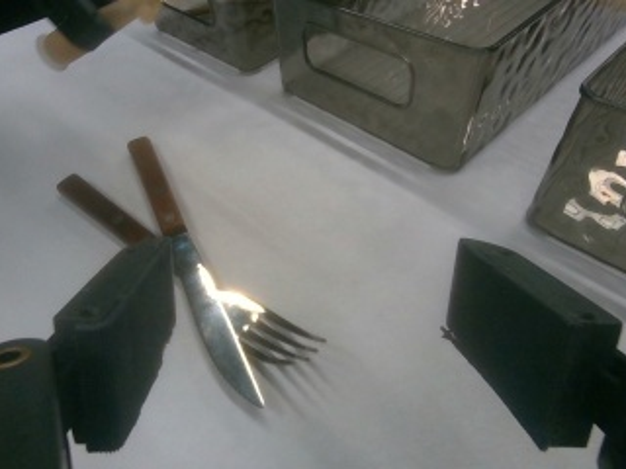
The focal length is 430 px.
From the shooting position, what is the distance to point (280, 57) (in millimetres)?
301

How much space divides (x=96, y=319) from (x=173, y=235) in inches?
6.72

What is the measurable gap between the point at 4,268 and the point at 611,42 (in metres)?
0.45

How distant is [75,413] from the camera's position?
0.210ft

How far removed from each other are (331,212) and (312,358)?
88 mm

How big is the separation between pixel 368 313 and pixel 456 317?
0.337 ft

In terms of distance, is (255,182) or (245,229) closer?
(245,229)

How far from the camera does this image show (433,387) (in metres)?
0.18

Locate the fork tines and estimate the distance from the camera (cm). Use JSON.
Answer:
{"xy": [270, 333], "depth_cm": 19.5}

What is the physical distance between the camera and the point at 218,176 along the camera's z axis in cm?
26.6

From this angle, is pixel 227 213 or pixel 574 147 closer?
pixel 574 147

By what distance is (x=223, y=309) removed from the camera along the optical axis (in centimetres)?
20.5

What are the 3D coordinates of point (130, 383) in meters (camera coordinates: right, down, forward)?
(-0.031, 0.026, 0.070)

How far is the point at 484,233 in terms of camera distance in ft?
0.75

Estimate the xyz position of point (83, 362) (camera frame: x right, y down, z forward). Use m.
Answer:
(-0.035, 0.020, 0.062)

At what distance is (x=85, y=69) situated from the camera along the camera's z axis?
0.36 metres

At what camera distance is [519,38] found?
21.4 cm

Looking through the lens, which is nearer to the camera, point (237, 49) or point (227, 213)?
point (227, 213)
